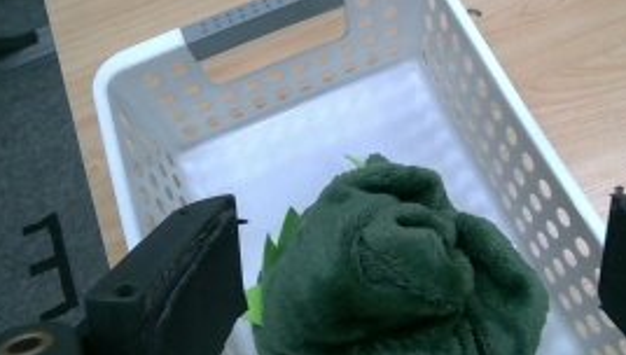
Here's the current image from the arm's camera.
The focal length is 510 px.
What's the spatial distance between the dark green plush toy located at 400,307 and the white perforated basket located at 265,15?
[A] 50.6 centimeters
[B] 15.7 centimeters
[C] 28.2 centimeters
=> [B] 15.7 centimeters
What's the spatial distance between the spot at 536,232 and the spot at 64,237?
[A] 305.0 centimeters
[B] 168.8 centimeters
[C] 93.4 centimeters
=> [C] 93.4 centimeters
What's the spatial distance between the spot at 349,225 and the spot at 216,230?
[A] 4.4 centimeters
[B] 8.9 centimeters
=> [B] 8.9 centimeters
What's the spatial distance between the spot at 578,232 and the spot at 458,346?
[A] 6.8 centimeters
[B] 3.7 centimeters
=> [A] 6.8 centimeters
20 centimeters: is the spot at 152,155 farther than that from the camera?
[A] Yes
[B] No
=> [A] Yes
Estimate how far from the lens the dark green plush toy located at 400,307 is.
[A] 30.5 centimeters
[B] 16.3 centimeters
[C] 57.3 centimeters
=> [B] 16.3 centimeters
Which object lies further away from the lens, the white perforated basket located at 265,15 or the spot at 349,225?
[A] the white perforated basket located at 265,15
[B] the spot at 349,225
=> [A] the white perforated basket located at 265,15
